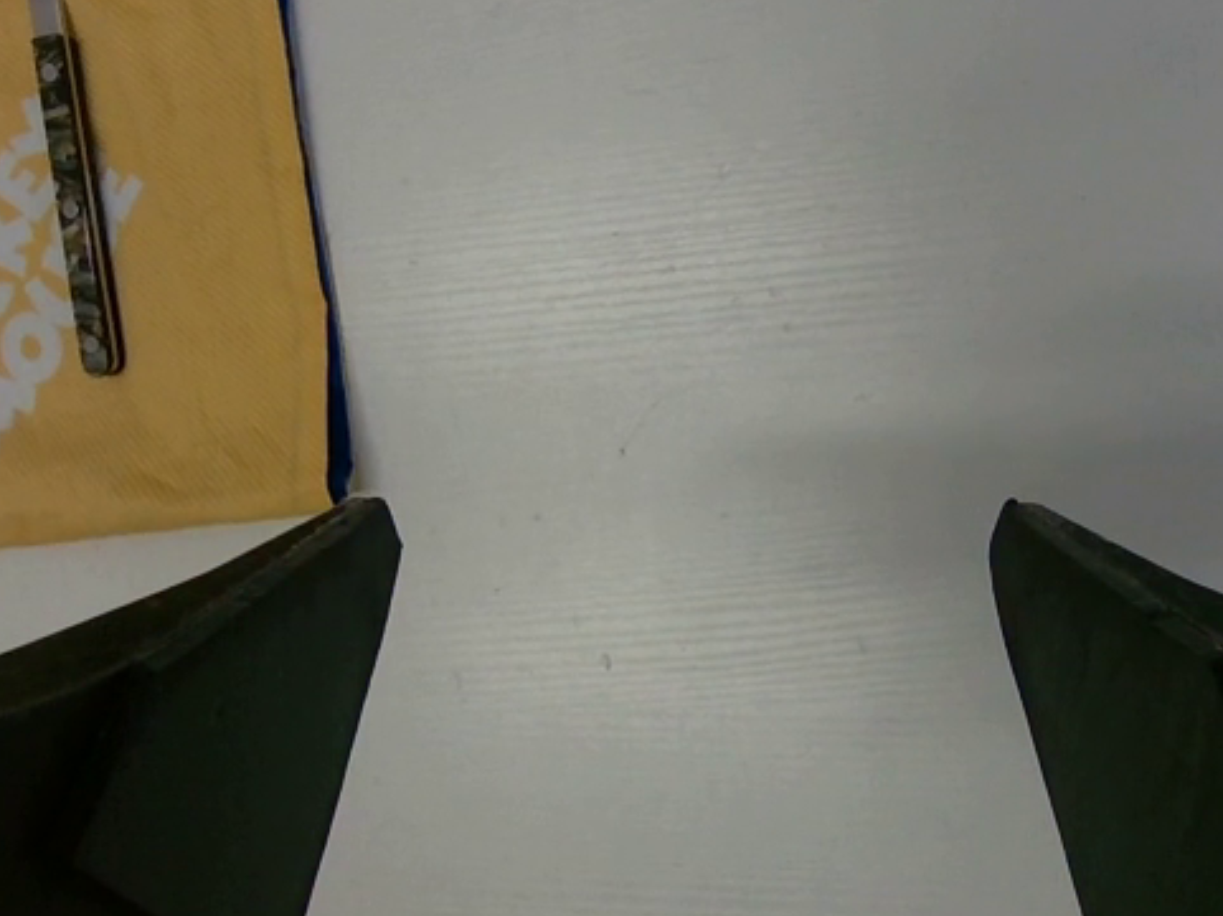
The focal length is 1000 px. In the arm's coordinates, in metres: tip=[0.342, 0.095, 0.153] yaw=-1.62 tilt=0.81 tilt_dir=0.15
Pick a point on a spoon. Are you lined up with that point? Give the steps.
Spoon: pixel (49, 54)
Where the gripper would land if lowered vertically: (801, 414)
Gap right in the picture: about -0.251 m
Gap up in the picture: about 0.119 m
Picture right, in the arm's axes = (cos(yaw), sin(yaw)) = (cos(-1.62), sin(-1.62)) = (-0.049, -0.999)
Picture up, in the arm's axes = (-sin(yaw), cos(yaw)) = (0.999, -0.049)
Move = gap right * picture right + gap up * picture up = -0.251 * (-0.049, -0.999) + 0.119 * (0.999, -0.049) = (0.131, 0.245) m
Target = tip + move = (0.342, 0.095) + (0.131, 0.245) = (0.473, 0.340) m
Length of the move = sqrt(0.131^2 + 0.245^2) = 0.278 m
Lined up (within 0.02 m)? 0.278 >= 0.02, so no
